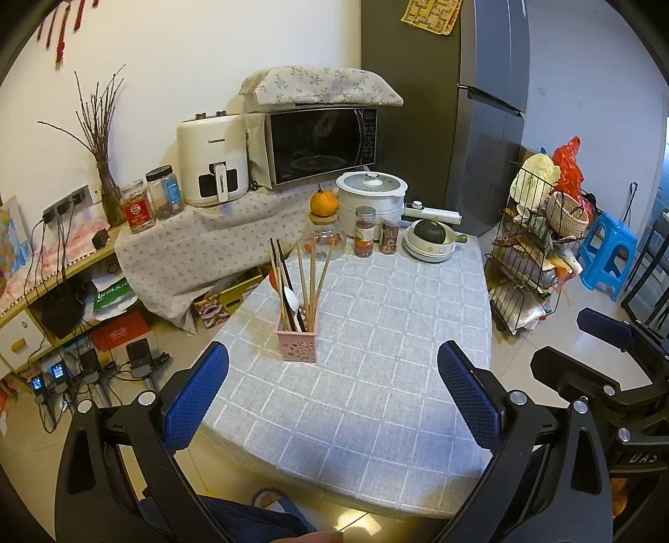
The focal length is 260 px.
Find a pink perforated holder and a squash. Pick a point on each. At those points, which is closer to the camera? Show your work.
Pink perforated holder: pixel (296, 346), depth: about 47.2 cm
Squash: pixel (324, 204), depth: about 69.3 cm
Compare the depths: 47.2 < 69.3
Answer: pink perforated holder
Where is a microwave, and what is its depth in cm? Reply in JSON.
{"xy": [293, 145], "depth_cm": 75.1}
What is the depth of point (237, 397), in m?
0.434
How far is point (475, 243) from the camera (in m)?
0.853
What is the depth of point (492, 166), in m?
1.012
